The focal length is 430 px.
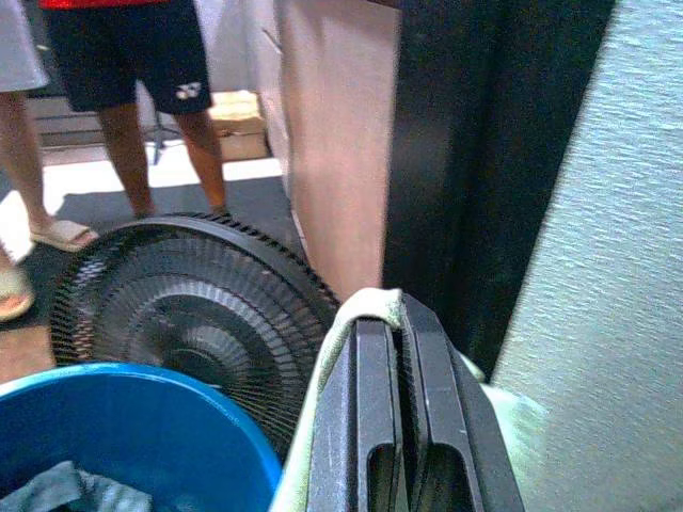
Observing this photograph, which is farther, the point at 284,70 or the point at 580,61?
the point at 284,70

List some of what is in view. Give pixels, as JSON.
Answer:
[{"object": "pale cloth", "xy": [302, 451]}]

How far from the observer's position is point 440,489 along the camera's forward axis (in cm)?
6.9

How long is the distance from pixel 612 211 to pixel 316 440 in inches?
7.78

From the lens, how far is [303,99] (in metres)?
1.042

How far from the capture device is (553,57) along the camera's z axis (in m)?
0.177

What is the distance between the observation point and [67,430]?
421mm

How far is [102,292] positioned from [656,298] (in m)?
0.449

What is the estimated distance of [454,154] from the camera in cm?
22.6

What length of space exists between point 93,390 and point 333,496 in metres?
0.435

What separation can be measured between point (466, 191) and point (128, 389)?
370 mm

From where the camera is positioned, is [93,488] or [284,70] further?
[284,70]

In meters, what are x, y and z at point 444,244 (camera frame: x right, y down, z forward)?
(0.062, -0.004, 0.257)

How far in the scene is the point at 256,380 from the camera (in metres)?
0.418

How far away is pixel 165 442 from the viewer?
1.456 feet

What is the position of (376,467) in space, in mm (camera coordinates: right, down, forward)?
(5, 33, 66)

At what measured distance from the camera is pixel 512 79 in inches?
7.54

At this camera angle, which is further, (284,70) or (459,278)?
(284,70)
